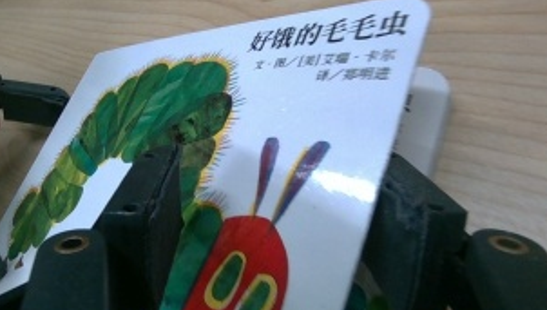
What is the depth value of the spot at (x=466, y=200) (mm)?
About 116 mm
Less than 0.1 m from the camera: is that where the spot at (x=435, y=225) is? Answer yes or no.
Yes
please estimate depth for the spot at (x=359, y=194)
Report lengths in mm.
About 83 mm
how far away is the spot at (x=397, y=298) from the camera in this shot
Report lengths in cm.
About 8.0 cm
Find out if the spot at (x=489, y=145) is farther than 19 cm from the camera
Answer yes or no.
No
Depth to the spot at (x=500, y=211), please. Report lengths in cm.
About 11.1 cm
